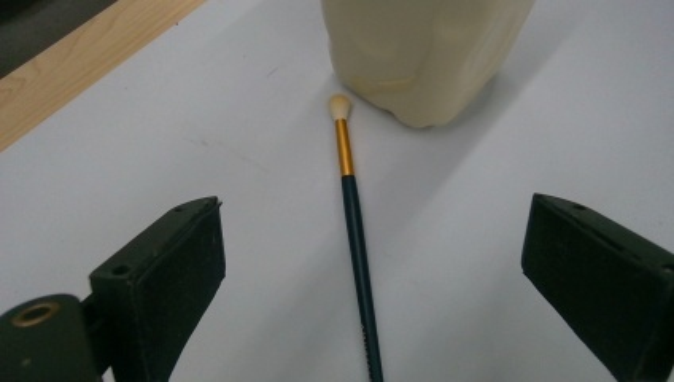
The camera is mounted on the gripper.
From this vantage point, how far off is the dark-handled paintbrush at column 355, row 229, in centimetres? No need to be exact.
17 cm
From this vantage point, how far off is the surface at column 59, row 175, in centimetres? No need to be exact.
20 cm
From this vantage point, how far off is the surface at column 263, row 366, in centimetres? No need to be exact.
15 cm
